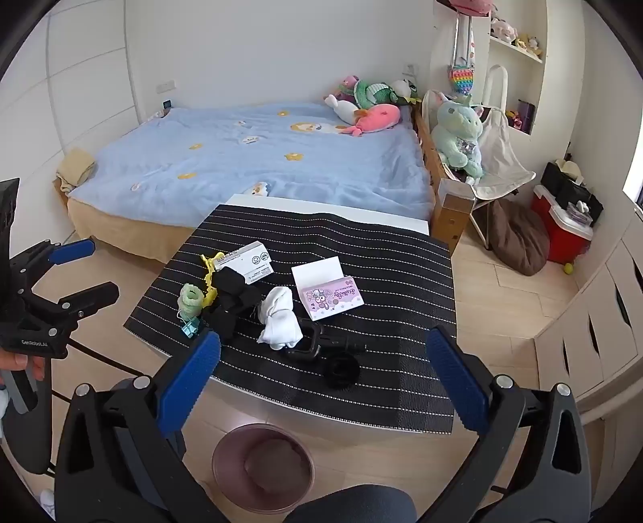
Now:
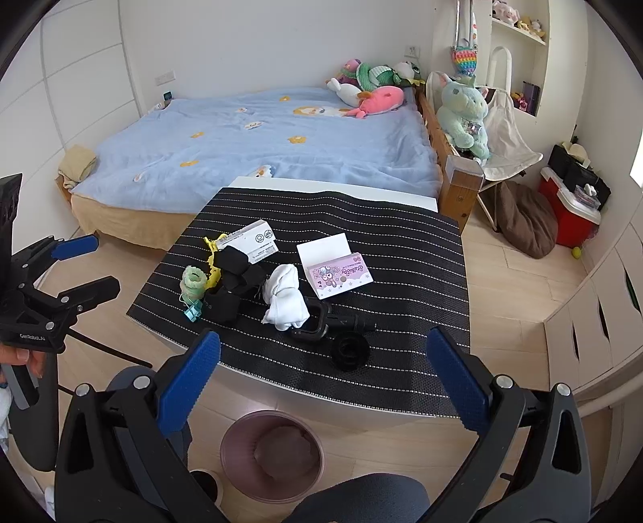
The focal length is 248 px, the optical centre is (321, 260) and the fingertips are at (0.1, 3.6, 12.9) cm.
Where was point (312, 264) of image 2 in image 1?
[306, 287]
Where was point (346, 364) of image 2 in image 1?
[337, 383]
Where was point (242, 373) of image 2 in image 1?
[236, 388]
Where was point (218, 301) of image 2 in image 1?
[215, 319]
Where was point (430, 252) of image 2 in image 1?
[420, 276]
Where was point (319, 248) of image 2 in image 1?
[313, 271]
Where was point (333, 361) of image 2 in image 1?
[325, 379]
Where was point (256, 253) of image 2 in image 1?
[252, 274]
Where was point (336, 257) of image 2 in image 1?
[329, 280]
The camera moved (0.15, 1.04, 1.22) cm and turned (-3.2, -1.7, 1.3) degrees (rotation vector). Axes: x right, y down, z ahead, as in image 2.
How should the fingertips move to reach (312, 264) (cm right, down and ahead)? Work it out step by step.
Same point in image 1: (306, 287)
Lens distortion: small
Without the rotation = (306, 287) rotated by (3.2, 1.7, -1.3) degrees = (314, 273)
Shift in y = 273 − 264 = 9 px, too small to triangulate
Depth ≈ 28.9 cm
Right of the camera = (x − centre x) × depth ÷ focal length = (312 − 321) × 28.9 ÷ 248 = -1.0 cm
Down from the camera = (y − centre y) × depth ÷ focal length = (264 − 260) × 28.9 ÷ 248 = 0.5 cm
Offset = (right, down, depth) − fingertips = (-1.0, 0.5, 28.9) − (0.1, 3.6, 12.9) = (-1.1, -3.1, 16.0) cm
If I closed now, would that point be between the fingertips? no
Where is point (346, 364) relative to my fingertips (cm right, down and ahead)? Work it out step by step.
Same point in image 1: (337, 383)
Lens distortion: small
Without the rotation = (337, 383) rotated by (3.2, 1.7, -1.3) degrees = (346, 366)
Shift in y = 366 − 364 = 2 px, too small to triangulate
Depth ≈ 21.0 cm
Right of the camera ≈ 2.2 cm
Down from the camera ≈ 9.4 cm
Offset = (right, down, depth) − fingertips = (2.2, 9.4, 21.0) − (0.1, 3.6, 12.9) = (2.1, 5.8, 8.1) cm
If I closed now, would that point be between the fingertips? no
